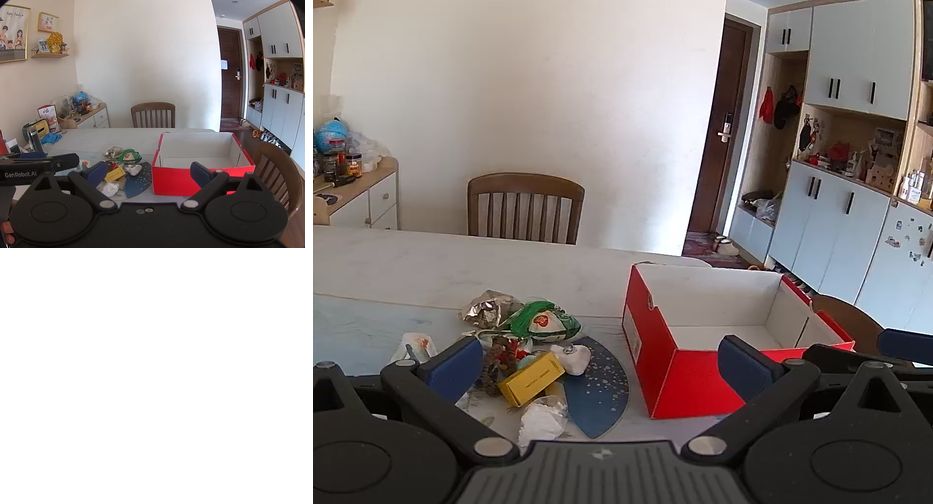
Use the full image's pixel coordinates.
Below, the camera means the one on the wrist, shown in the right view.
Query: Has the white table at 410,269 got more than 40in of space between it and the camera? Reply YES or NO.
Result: NO
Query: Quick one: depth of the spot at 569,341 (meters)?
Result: 0.522
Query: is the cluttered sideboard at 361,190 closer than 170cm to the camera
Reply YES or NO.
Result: YES
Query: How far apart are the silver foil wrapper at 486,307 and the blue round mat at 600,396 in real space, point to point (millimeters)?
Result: 205
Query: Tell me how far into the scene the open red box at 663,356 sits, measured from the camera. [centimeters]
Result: 39.0
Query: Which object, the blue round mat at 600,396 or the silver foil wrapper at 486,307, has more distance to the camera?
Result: silver foil wrapper
